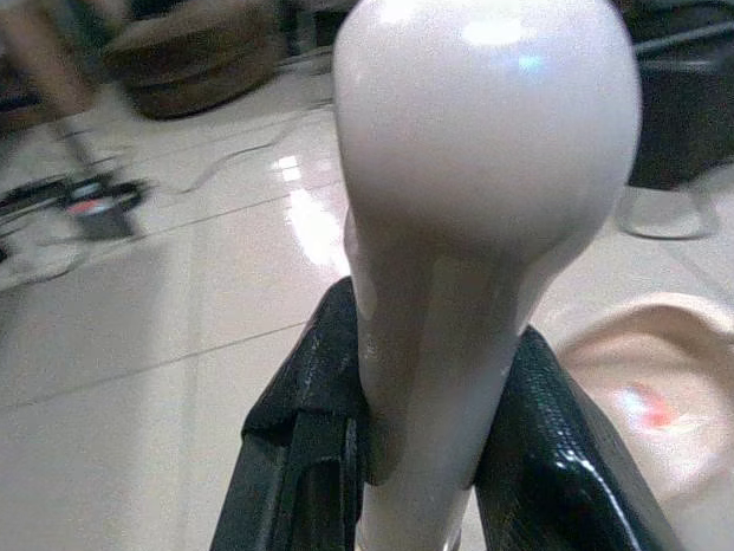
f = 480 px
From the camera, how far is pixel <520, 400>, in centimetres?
Close to 6.2 cm.
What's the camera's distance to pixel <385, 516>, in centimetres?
That's 8.3 cm.
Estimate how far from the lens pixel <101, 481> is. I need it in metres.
0.822 m from the camera.
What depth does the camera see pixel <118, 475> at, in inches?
Depth: 32.4 in.
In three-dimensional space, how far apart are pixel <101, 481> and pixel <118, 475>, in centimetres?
They're about 3.1 cm apart.
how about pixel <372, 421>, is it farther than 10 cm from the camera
No
